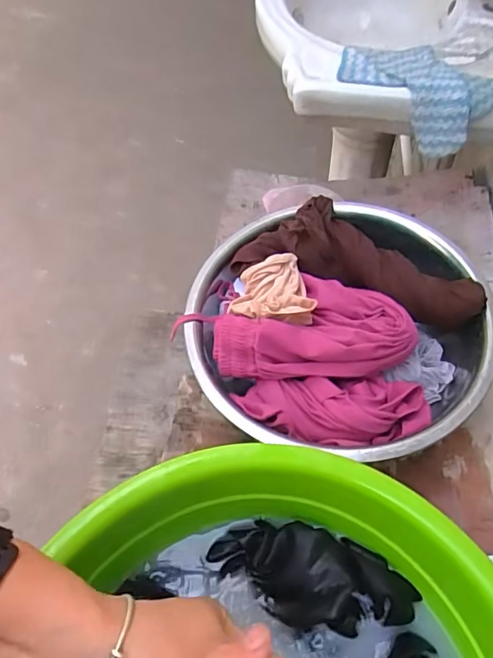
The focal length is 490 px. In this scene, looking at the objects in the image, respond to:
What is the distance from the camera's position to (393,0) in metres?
0.903

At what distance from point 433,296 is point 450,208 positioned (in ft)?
0.903

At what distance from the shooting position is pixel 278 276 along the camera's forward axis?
58.4cm

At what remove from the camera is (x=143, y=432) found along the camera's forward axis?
0.736 m

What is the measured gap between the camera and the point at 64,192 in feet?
5.787

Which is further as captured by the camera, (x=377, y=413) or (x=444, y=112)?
(x=444, y=112)

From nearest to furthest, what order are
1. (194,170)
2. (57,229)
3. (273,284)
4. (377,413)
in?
(377,413)
(273,284)
(57,229)
(194,170)

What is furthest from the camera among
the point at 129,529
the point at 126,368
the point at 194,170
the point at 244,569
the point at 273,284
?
the point at 194,170

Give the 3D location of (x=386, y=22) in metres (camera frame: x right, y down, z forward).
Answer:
(0.277, -0.606, 0.942)

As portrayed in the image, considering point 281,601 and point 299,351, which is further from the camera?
point 299,351

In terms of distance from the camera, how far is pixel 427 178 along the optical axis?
2.703 feet

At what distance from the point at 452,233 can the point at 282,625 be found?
1.977 ft

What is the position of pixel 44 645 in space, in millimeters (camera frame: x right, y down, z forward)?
(-103, 162, 262)

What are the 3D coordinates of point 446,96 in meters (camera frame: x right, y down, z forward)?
(0.243, -0.281, 0.578)

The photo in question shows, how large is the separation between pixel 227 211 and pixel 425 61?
36.6cm

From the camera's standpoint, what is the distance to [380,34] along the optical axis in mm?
953

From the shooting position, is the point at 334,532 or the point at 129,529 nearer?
the point at 129,529

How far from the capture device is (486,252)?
2.327 ft

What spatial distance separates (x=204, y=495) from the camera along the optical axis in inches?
17.40

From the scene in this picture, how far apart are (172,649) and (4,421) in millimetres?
1087

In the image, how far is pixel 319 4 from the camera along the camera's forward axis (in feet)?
2.943

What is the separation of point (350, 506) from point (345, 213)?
15.61 inches

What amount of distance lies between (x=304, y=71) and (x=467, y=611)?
24.40 inches
